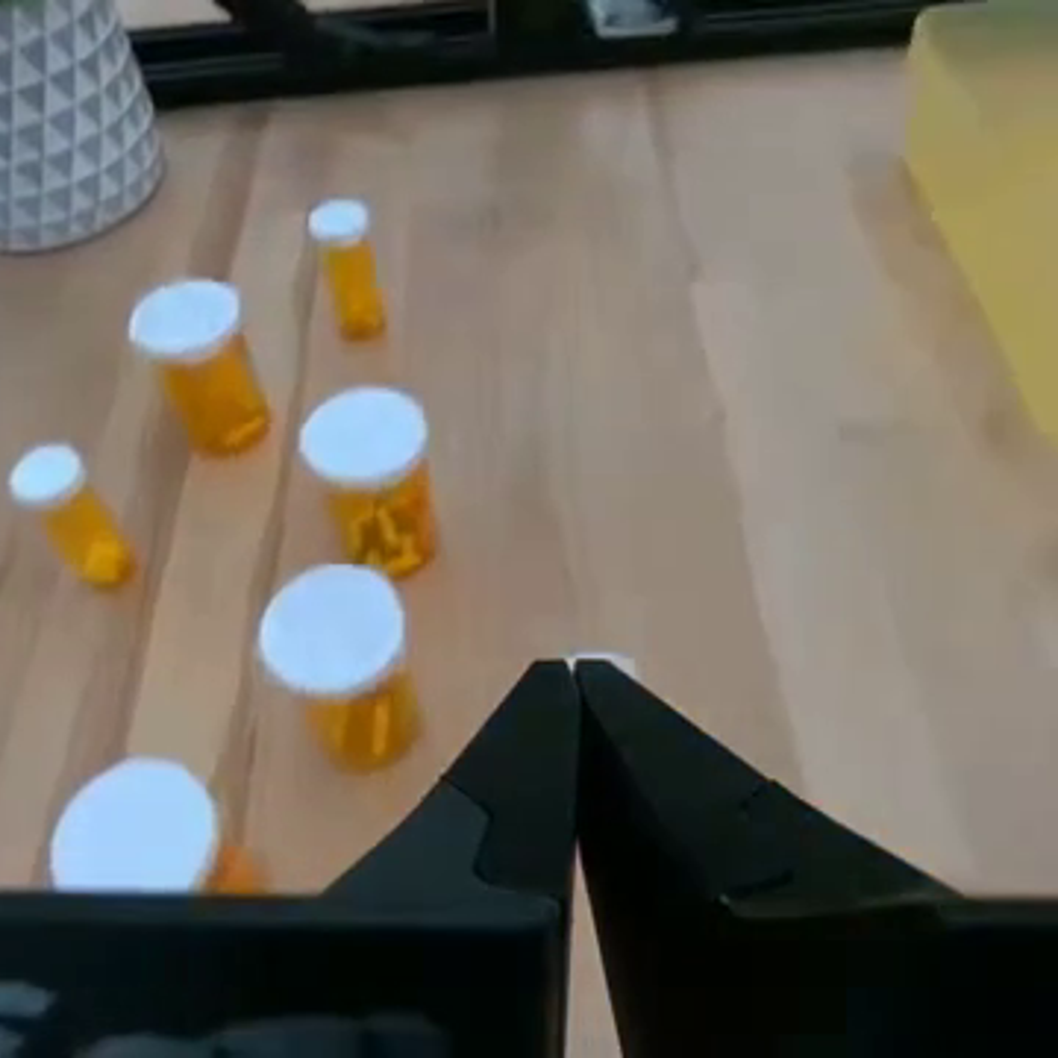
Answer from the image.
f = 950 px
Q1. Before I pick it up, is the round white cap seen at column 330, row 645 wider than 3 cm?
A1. yes

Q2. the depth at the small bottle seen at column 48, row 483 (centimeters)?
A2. Somewhere near 34 cm.

